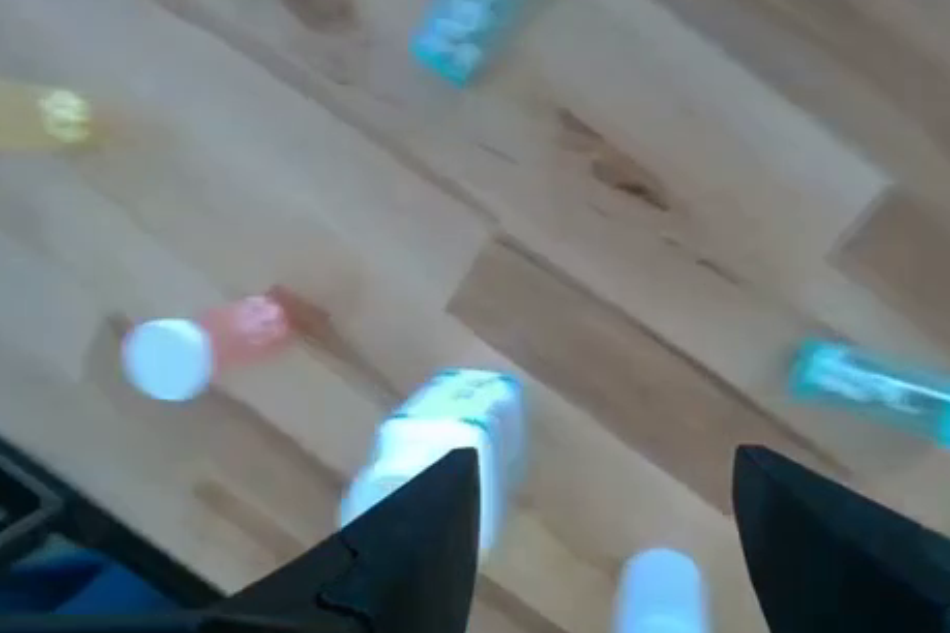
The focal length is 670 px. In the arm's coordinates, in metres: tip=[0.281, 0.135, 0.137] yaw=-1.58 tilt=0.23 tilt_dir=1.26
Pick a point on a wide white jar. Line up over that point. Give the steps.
Wide white jar: at (433, 439)
Going straight down, the gripper lands at: (670, 296)
Gap right in the picture ≈ -0.066 m
Gap up in the picture ≈ -0.034 m
Picture right, in the arm's axes = (cos(yaw), sin(yaw)) = (cos(-1.58), sin(-1.58)) = (-0.009, -1.000)
Picture up, in the arm's axes = (-sin(yaw), cos(yaw)) = (1.000, -0.009)
Move = gap right × picture right + gap up × picture up = -0.066 × (-0.009, -1.000) + (-0.034) × (1.000, -0.009) = (-0.033, 0.066) m
New position = tip + move = (0.281, 0.135) + (-0.033, 0.066) = (0.248, 0.201) m
Length of the move = √((-0.033)² + 0.066²) = 0.074 m
Lined up before the move (within 0.02 m)? 0.074 ≥ 0.02, so no
